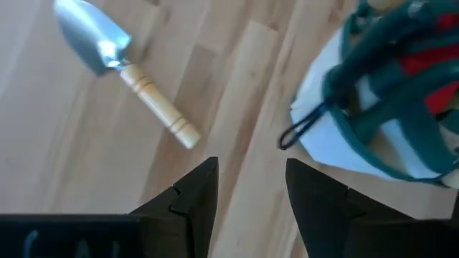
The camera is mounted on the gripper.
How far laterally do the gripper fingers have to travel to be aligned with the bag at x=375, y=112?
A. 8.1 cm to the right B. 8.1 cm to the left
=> A
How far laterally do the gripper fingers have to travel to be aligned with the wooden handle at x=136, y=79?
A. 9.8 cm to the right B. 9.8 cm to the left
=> B
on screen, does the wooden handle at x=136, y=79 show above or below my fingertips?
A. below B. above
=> B
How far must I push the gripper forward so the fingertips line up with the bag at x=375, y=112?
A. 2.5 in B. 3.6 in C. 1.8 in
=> C
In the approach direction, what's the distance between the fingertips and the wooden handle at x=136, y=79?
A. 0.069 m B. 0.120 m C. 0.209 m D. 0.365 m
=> B
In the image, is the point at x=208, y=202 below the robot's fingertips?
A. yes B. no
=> A
